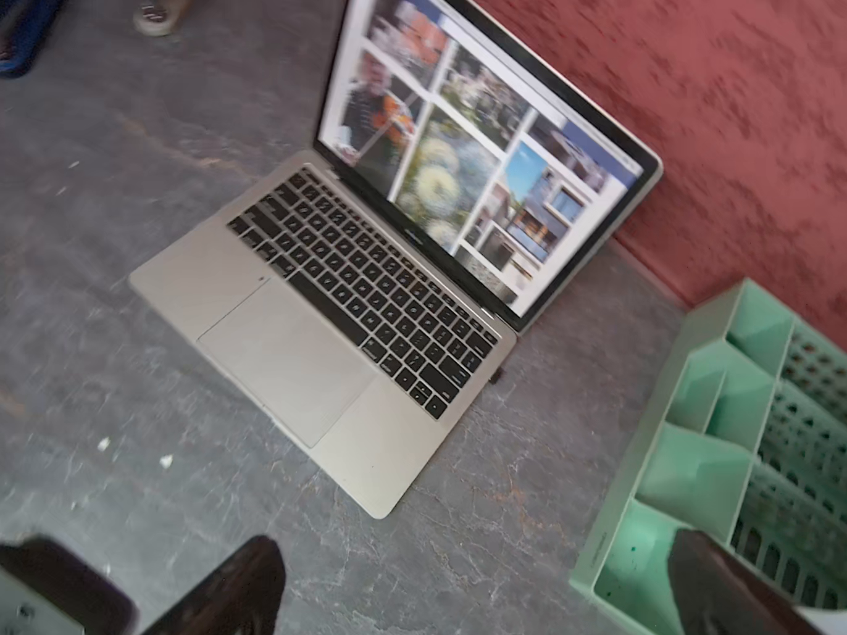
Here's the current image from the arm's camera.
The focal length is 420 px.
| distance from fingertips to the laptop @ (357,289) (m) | 0.358 |
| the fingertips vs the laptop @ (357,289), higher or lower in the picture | lower |
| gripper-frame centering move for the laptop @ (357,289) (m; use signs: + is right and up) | (-0.120, -0.073) |
